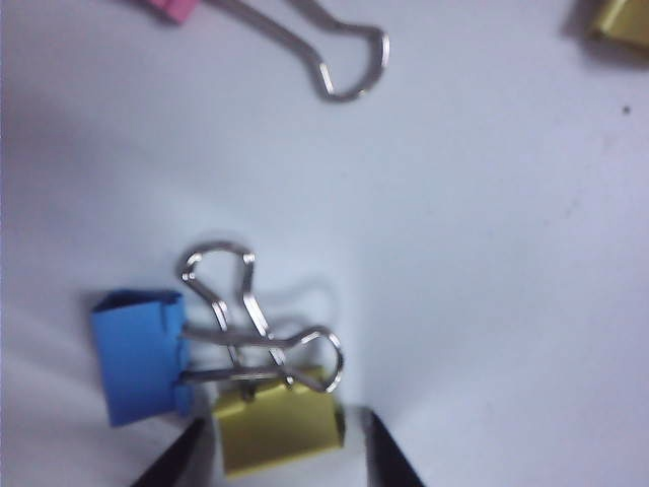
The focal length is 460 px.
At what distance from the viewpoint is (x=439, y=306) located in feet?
0.311

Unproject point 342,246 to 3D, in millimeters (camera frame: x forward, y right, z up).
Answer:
(92, 2, 0)

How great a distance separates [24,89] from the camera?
8.5cm

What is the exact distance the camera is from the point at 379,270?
0.093 m

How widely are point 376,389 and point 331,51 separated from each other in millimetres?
69

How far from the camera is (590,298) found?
0.093m

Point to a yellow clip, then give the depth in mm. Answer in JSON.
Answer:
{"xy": [279, 431], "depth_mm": 94}

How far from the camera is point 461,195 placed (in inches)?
3.46

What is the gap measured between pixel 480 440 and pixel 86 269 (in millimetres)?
93

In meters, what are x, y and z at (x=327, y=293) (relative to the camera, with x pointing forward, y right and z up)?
(0.095, -0.001, -0.010)

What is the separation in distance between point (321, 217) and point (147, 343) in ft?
0.136

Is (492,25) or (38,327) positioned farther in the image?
(38,327)

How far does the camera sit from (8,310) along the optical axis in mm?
98

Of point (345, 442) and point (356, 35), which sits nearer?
point (356, 35)

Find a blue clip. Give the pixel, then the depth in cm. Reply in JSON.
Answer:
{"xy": [137, 355], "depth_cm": 8.9}

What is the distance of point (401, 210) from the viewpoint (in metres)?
0.089

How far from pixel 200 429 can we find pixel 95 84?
0.223 feet

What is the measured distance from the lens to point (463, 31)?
80mm
